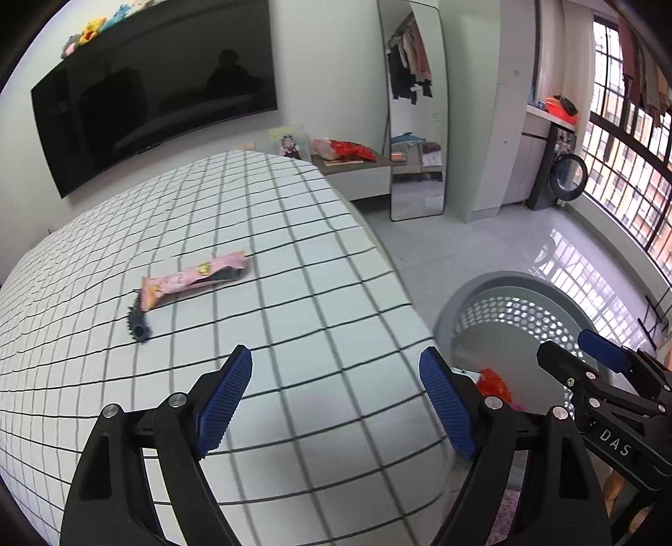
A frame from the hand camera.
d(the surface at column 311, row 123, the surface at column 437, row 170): 0.8 meters
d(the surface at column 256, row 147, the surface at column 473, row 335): 1.4 meters
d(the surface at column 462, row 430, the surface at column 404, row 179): 1.6 meters
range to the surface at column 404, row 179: 1.4 meters
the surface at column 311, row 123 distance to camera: 1.2 meters
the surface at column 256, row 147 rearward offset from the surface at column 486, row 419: 1.2 meters
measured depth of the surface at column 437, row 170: 1.5 meters
